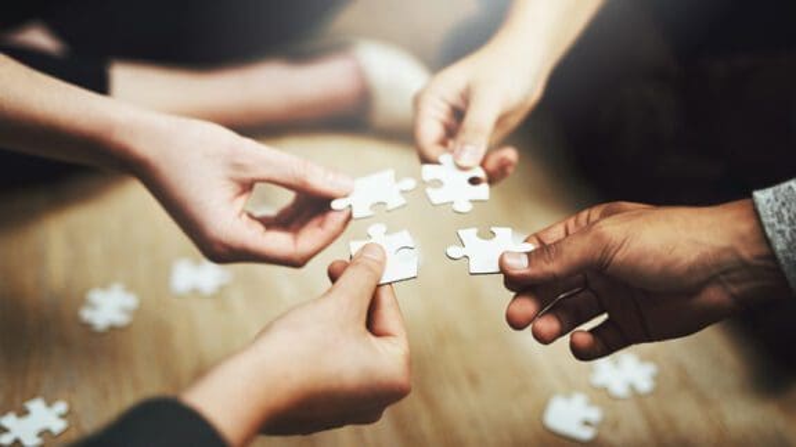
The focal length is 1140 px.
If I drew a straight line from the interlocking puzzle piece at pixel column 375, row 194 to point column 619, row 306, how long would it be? 142mm.
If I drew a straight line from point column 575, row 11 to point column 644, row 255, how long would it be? 216mm.
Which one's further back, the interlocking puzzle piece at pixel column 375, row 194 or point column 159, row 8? Point column 159, row 8.
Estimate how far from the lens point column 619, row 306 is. 600mm.
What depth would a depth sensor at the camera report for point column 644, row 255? 556mm.
